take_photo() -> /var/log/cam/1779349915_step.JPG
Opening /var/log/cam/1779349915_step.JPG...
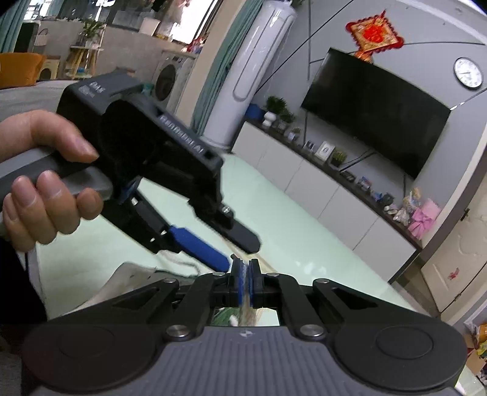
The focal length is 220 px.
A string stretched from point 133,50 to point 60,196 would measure 3.69 m.
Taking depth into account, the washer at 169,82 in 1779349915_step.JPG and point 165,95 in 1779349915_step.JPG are 0.20 m apart.
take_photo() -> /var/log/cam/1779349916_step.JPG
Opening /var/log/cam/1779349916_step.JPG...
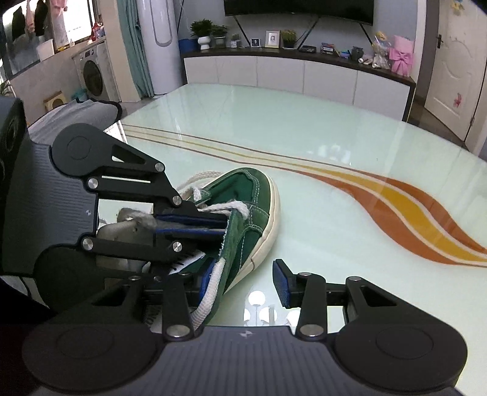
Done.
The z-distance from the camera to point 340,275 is 0.22 m.
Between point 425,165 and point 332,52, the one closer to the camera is point 425,165.
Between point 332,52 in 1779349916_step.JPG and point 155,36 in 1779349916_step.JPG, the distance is 1.74 m.
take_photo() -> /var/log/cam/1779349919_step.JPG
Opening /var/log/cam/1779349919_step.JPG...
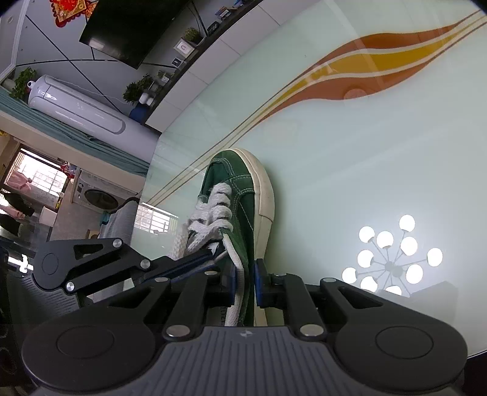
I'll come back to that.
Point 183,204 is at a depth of 0.47 m.
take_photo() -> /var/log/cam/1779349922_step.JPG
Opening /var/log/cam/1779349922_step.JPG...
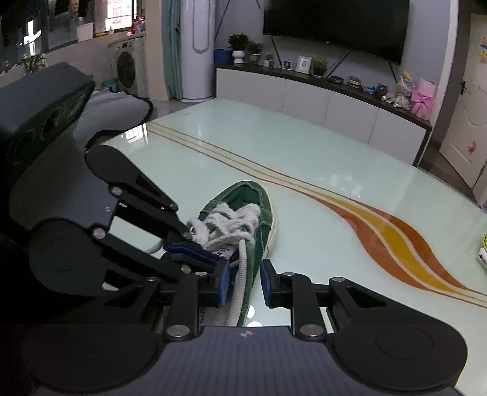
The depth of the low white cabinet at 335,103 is 1.58 m.
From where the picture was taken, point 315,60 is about 1.70 m away.
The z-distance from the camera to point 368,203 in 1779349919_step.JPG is 0.19 m.
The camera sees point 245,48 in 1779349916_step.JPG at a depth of 1.73 m.
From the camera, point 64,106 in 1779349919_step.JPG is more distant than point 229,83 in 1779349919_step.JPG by 1.10 m.
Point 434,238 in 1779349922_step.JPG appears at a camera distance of 0.34 m.
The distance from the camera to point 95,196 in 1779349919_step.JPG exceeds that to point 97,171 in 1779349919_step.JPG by 0.34 m.
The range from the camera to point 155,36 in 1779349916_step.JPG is 1.69 m.
